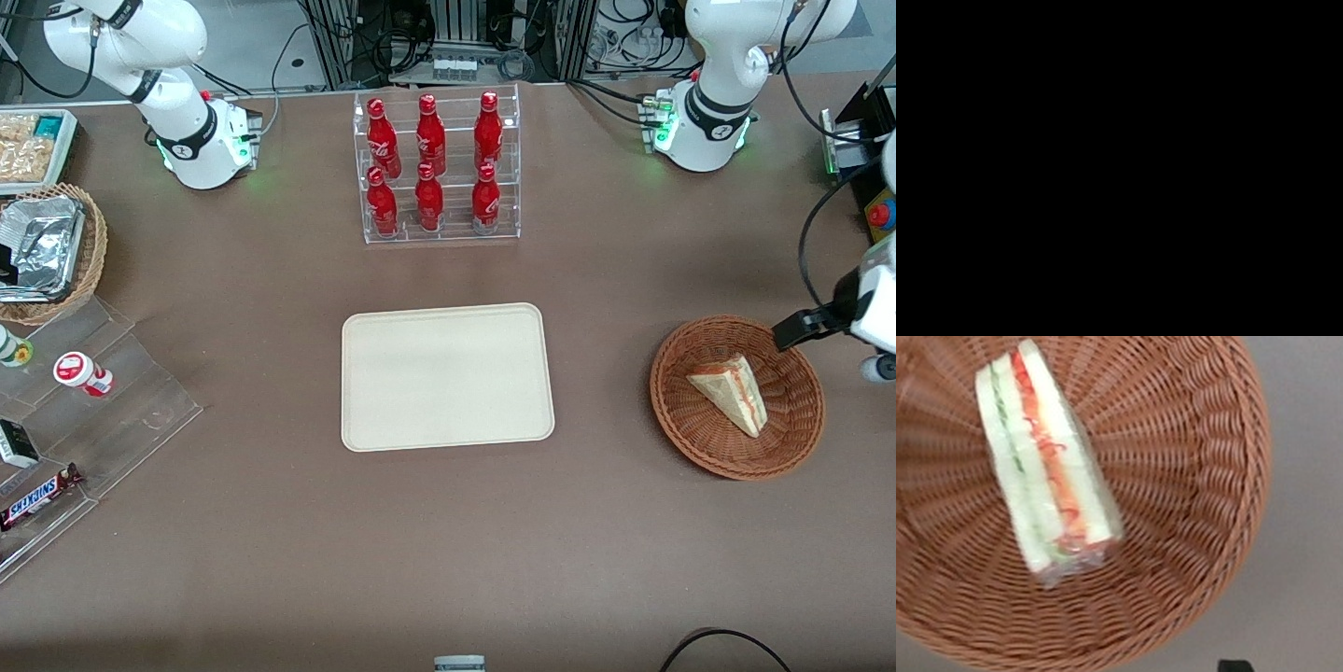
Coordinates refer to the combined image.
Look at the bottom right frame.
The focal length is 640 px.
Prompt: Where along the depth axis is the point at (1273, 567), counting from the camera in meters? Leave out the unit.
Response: 0.484

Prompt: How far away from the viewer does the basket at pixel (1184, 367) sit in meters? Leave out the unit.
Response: 0.422

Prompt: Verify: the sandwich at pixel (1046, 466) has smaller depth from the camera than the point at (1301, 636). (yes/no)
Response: yes

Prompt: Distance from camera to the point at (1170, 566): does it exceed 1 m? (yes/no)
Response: no

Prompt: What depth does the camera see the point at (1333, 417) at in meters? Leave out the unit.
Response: 0.457

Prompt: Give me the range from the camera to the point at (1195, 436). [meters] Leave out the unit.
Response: 0.441

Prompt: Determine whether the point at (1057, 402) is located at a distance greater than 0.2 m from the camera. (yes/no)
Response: yes

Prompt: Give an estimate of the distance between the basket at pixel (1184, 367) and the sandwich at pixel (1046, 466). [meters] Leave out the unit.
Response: 0.129

